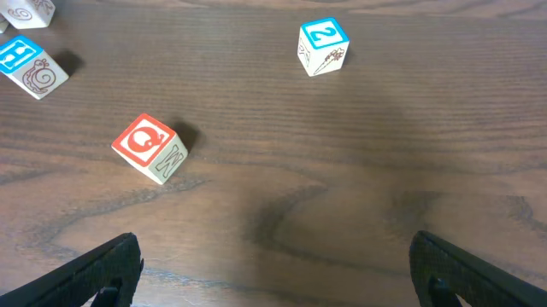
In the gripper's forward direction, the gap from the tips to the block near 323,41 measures 15cm.
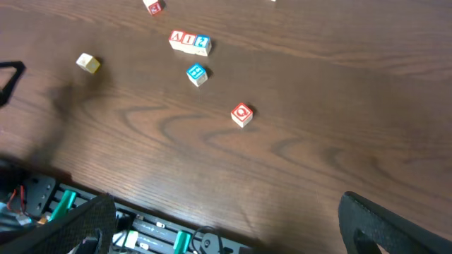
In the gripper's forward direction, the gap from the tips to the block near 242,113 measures 33cm.
